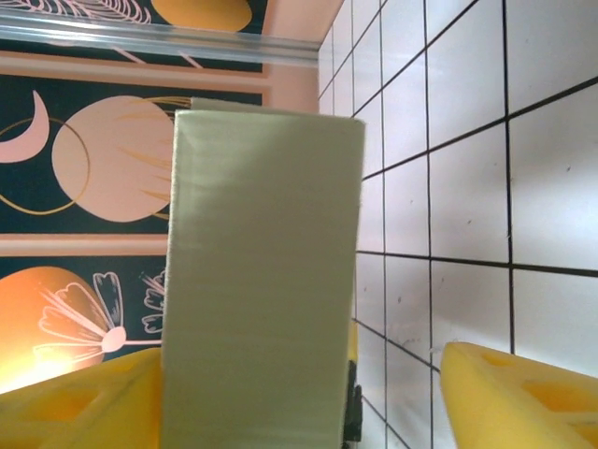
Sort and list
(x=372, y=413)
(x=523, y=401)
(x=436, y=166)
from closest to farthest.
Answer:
(x=523, y=401), (x=436, y=166), (x=372, y=413)

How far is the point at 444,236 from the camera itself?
0.322 m

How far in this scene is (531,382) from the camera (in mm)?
69

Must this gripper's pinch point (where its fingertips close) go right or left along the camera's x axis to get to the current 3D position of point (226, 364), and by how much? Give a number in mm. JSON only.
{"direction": "left", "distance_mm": 17}

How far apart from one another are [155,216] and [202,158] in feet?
2.397

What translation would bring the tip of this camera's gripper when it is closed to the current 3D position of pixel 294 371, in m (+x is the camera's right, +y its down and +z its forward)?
(-0.003, -0.004, -0.016)

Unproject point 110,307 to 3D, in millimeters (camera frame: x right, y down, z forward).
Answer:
(-374, 157, 730)

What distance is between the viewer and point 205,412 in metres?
0.078

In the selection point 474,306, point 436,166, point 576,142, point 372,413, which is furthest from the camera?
point 372,413

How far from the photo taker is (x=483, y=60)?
0.891ft

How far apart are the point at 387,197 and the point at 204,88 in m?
0.524

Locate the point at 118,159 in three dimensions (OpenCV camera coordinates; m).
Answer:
(-0.365, -0.139, 0.742)

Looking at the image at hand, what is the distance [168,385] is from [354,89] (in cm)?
53.5

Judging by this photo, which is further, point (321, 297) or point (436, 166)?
point (436, 166)

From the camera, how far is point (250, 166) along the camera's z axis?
0.073 metres

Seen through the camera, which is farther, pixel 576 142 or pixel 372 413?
pixel 372 413

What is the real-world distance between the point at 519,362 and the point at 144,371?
7.9 centimetres

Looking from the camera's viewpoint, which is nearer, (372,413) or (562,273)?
(562,273)

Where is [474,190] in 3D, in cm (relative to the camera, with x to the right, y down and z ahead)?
(13.5, -2.9, 28.3)

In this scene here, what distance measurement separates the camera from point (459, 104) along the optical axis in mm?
301

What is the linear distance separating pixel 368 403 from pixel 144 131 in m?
0.650

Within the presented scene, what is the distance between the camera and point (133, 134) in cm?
74.7

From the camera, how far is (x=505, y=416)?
6.5cm

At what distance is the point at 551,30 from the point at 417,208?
0.602 feet

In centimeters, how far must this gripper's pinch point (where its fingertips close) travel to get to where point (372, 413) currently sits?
44.5

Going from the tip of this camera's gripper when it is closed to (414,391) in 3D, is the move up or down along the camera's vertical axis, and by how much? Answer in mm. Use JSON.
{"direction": "down", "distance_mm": 131}

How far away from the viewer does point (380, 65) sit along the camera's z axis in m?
0.451
